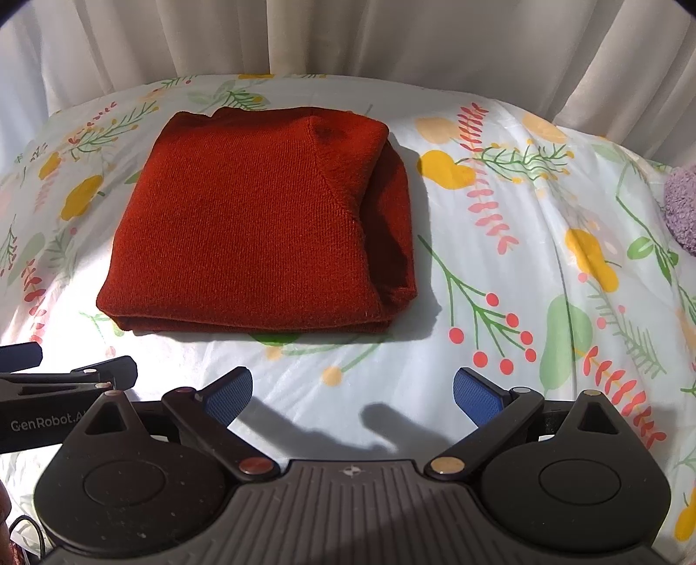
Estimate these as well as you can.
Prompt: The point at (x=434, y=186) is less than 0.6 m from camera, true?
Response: Yes

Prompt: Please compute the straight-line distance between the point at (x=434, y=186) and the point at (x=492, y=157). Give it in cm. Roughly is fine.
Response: 10 cm

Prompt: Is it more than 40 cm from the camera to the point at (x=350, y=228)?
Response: No

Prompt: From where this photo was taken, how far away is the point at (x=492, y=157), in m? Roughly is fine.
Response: 0.31 m

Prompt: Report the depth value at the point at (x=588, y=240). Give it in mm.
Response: 265 mm

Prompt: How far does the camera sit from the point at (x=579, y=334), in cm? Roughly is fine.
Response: 22 cm

